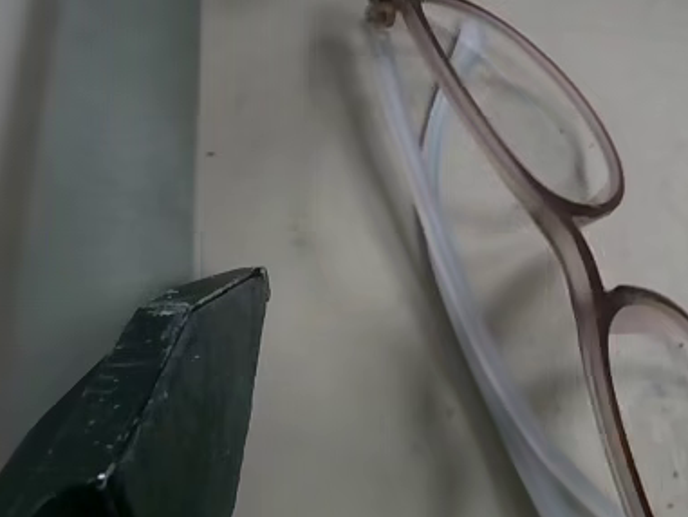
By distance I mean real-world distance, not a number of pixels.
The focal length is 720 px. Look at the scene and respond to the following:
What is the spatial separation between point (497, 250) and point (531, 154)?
0.022 meters

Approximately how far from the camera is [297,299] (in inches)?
4.88

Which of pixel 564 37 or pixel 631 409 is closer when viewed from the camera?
pixel 631 409

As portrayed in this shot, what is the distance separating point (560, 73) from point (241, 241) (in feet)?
0.246

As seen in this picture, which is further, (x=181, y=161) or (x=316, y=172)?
(x=316, y=172)

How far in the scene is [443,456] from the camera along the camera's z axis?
0.383 ft

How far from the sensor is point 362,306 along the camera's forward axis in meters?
0.124

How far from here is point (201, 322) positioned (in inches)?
3.48

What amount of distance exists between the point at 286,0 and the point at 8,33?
0.169 ft

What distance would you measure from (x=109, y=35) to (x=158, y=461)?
0.068 metres

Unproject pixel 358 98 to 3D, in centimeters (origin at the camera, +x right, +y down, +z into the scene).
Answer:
(0.3, -3.1, 13.8)

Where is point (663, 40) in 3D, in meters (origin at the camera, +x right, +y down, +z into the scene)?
(0.073, -0.050, 0.152)

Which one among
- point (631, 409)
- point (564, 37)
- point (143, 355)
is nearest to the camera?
point (143, 355)

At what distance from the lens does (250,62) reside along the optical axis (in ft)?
0.458

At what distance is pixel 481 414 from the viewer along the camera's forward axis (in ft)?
0.391

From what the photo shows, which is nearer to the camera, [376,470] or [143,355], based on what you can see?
[143,355]

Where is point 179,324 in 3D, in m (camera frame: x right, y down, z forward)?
(-0.018, 0.007, 0.083)

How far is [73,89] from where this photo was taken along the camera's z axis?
0.105 m

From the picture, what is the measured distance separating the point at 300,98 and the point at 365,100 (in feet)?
0.041

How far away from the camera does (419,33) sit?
0.427 feet

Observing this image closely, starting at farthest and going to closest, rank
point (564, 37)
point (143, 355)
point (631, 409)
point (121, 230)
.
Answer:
point (564, 37), point (631, 409), point (121, 230), point (143, 355)

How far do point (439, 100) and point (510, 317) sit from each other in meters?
0.045

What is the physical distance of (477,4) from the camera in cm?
15.0
